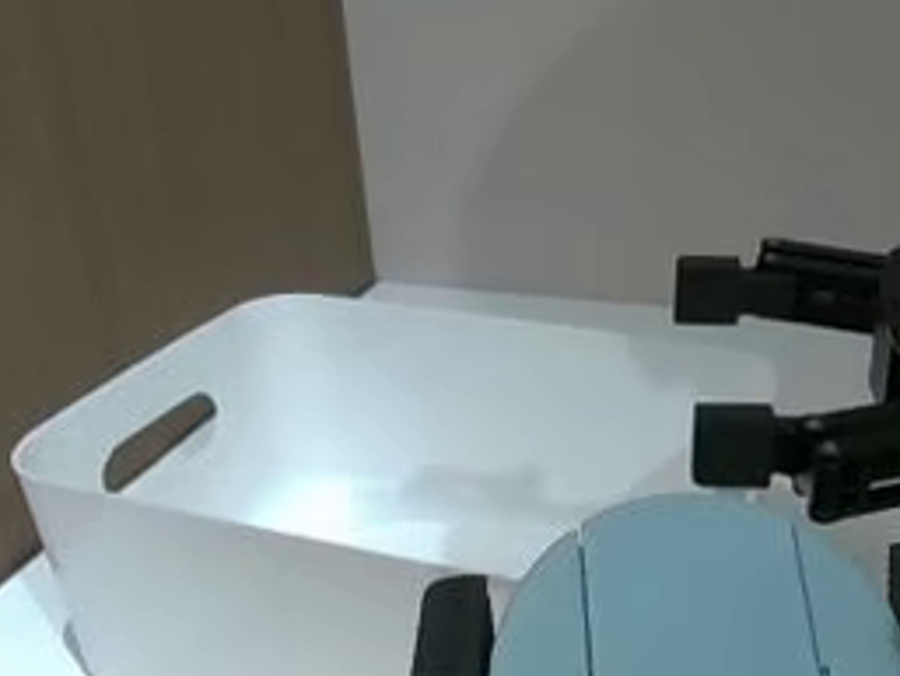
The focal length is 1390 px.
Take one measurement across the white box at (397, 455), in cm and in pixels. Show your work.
Actual size ≈ 26.9 cm
Edge pixels: (81, 657), (595, 330)
Size in pixels = √((595 − 81)² + (657 − 330)²) = 609 px
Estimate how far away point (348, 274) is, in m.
0.993
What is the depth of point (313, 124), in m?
0.936
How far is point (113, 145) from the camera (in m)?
0.748
